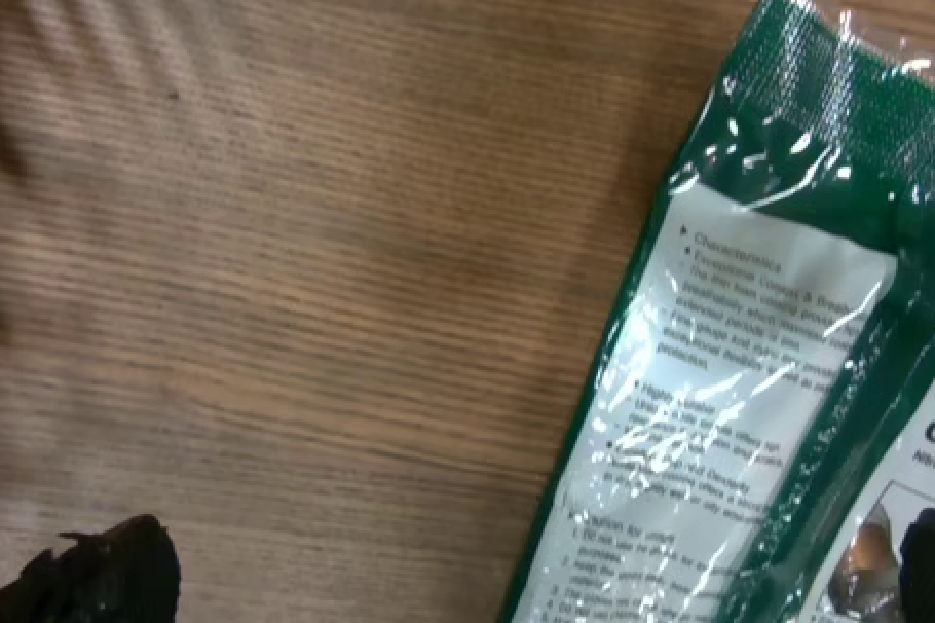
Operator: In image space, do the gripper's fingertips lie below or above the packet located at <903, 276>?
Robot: below
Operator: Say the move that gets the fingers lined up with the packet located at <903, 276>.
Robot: right: 7.9 centimeters, up: 1.5 centimeters
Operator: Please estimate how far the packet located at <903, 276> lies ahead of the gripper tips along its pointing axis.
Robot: 6.7 centimeters
